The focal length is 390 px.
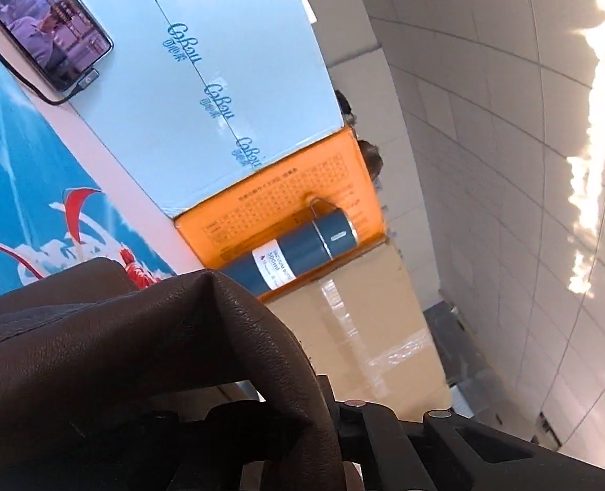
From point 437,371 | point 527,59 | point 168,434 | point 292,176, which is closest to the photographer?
point 168,434

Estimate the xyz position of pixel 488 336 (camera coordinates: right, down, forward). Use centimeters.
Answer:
(264.2, 123.6, 494.6)

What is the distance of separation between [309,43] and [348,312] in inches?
17.26

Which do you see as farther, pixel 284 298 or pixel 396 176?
pixel 396 176

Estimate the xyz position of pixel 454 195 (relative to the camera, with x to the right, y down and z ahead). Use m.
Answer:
(1.770, -0.623, 4.321)

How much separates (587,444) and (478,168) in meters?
3.057

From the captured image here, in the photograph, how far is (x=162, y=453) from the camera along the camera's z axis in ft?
0.232

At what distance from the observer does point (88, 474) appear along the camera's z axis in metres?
0.057

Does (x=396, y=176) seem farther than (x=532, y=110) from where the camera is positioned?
Yes

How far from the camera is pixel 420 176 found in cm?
504.9

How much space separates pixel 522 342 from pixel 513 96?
114.80 inches

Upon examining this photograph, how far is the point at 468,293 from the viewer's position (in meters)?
5.073

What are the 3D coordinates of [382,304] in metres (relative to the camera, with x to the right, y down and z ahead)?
(0.140, 0.102, 0.668)

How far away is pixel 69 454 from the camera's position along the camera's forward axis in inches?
2.48

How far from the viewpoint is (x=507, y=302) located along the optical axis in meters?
4.016

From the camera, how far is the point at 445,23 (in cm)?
264.3

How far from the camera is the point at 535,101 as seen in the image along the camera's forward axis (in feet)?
7.108

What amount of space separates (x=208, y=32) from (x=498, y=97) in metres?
2.890

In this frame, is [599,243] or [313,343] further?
[599,243]

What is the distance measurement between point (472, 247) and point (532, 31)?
305.4cm

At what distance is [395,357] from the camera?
0.704 metres

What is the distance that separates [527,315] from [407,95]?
2767 millimetres

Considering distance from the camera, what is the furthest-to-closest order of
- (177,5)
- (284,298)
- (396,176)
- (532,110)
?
1. (396,176)
2. (532,110)
3. (284,298)
4. (177,5)
